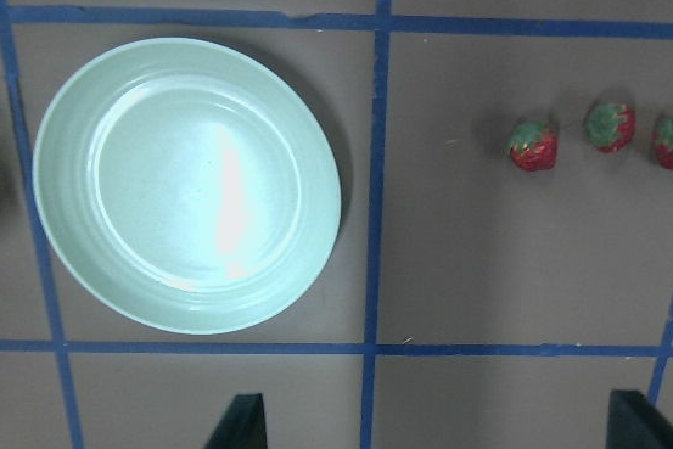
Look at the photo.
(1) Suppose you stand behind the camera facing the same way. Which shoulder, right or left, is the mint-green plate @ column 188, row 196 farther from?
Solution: Right
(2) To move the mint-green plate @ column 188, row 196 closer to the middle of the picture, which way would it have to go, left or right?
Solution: Right
